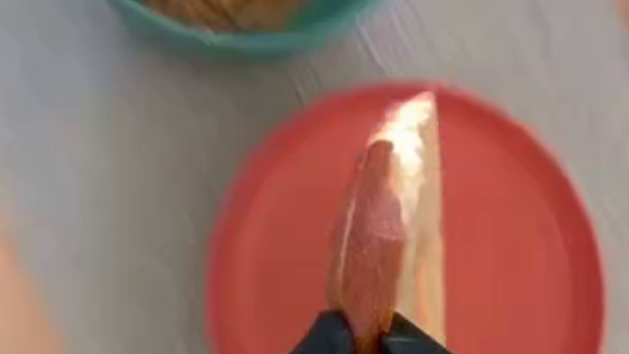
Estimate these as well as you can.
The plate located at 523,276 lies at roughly 0.312 m from the camera.
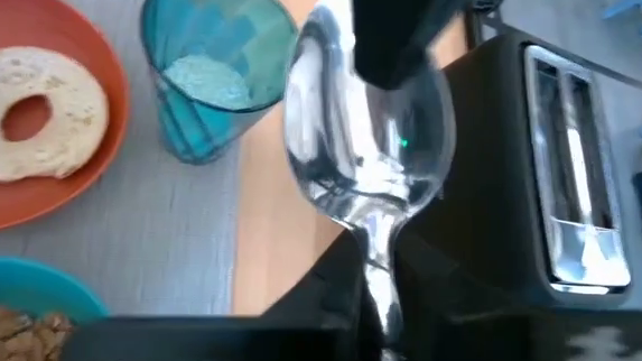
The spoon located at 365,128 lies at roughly 0.099 m from the camera.
